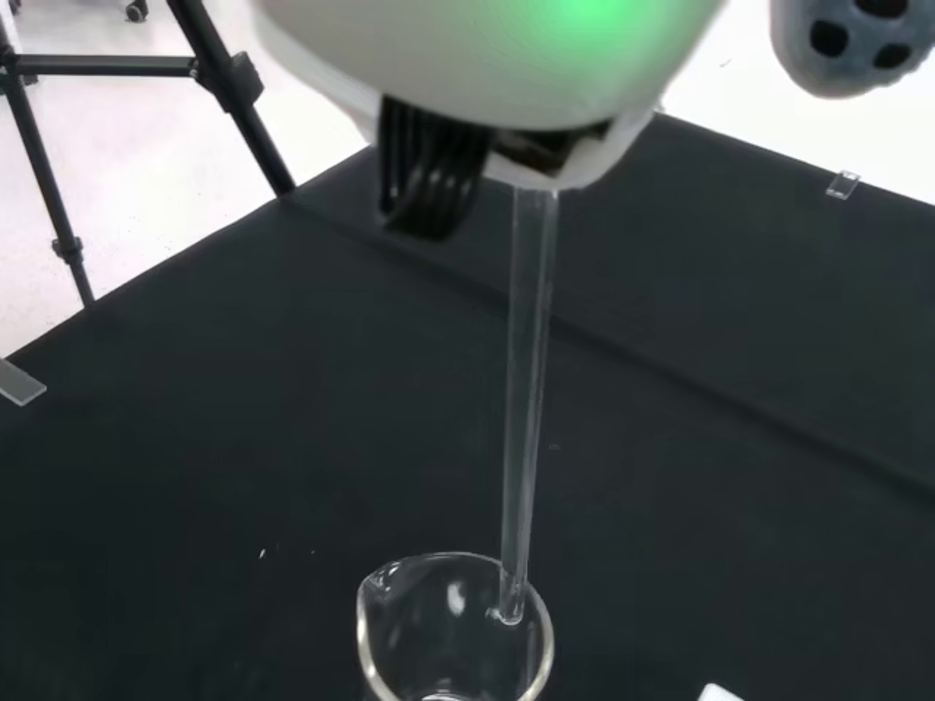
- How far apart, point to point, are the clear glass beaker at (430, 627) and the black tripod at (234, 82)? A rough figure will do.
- 47 cm
